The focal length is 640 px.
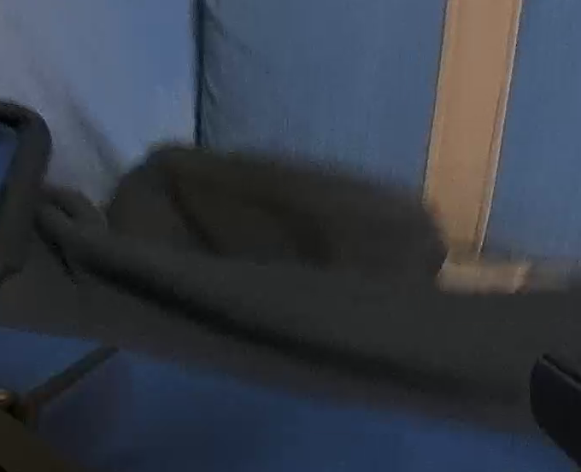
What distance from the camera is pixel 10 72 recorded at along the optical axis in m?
0.398

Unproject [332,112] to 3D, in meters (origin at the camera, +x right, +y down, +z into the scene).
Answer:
(0.025, -0.073, 0.373)

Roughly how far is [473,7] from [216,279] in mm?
205

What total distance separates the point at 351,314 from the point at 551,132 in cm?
15.6

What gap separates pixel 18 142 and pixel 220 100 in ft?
0.430

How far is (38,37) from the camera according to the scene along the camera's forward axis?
15.34 inches

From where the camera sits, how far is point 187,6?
39.2 centimetres

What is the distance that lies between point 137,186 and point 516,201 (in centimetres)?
23.0

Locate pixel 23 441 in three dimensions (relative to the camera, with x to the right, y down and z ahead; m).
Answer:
(-0.036, 0.027, 0.076)

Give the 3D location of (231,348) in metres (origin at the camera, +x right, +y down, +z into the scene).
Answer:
(-0.031, 0.058, 0.326)

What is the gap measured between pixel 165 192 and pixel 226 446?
15.7 cm

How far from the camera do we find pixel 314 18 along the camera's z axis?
35.8cm

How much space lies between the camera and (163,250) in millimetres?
348

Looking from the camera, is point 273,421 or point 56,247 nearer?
point 273,421

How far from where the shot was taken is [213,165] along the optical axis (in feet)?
1.187

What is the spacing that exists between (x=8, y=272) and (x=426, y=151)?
0.853ft

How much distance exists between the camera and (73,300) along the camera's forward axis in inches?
13.86

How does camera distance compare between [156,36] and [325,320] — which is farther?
[156,36]

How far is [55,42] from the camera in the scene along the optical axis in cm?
39.0

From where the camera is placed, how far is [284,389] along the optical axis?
1.019 ft

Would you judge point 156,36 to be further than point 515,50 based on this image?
Yes
